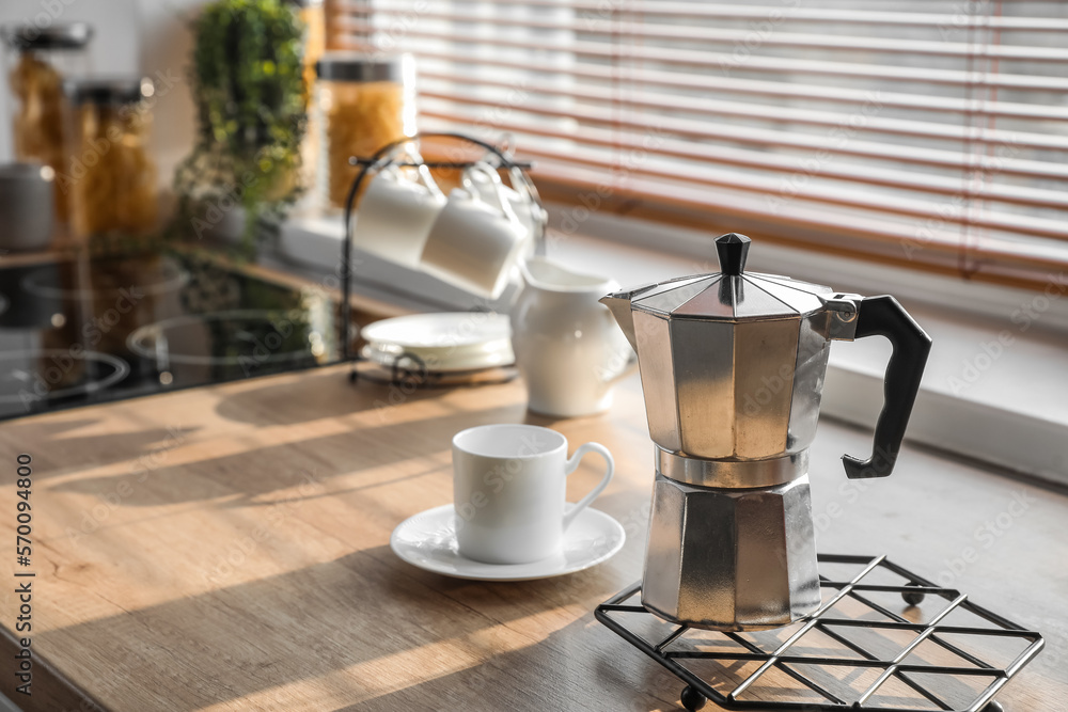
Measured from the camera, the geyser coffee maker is 87 cm away.
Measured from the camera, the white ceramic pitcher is 120 cm away.
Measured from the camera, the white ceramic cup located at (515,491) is 96 cm away.
